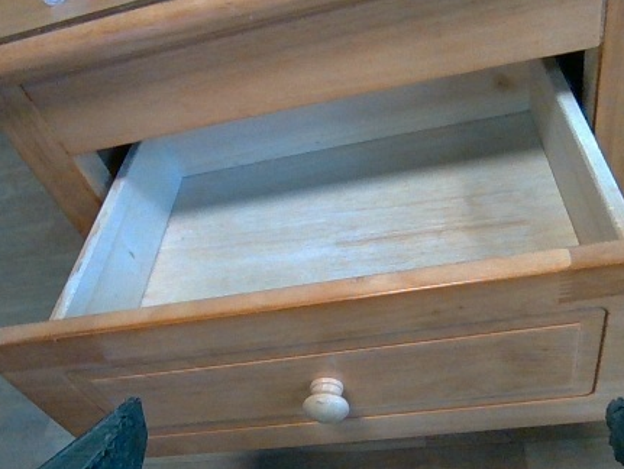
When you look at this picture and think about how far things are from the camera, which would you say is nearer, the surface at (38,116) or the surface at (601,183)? The surface at (601,183) sits closer.
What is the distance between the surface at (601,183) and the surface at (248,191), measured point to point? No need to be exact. Around 303 millimeters, point to point.
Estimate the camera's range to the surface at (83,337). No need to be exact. Depth: 297 millimeters.
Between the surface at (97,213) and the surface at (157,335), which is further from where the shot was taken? My answer is the surface at (97,213).
